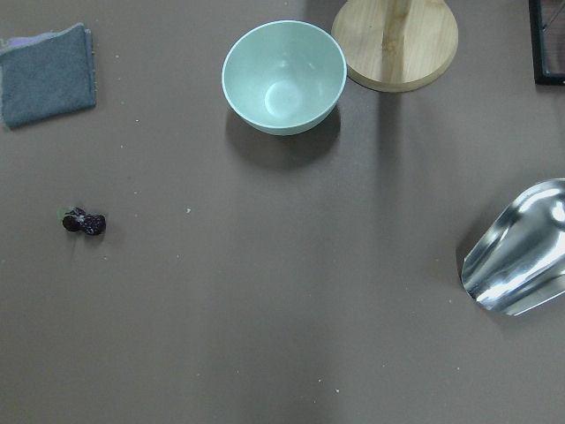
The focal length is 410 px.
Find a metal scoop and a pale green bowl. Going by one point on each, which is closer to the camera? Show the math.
Metal scoop: pixel (513, 271), depth ≈ 39.1 cm
Pale green bowl: pixel (285, 70), depth ≈ 48.5 cm
Comparison: 39.1 < 48.5
Closer to the camera: metal scoop
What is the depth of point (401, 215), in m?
0.440
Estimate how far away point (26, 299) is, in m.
0.456
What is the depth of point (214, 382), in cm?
41.2
